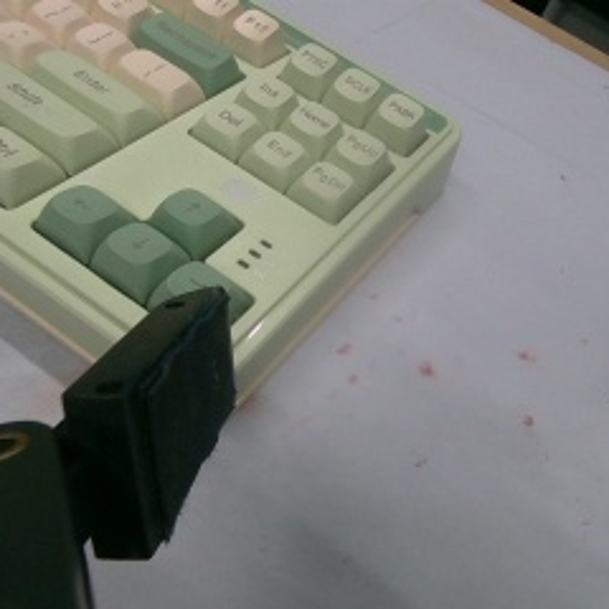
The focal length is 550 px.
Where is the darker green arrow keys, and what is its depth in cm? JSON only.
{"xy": [138, 234], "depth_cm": 14.0}
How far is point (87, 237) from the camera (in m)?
0.14
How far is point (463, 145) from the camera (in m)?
0.27
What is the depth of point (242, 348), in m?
0.14
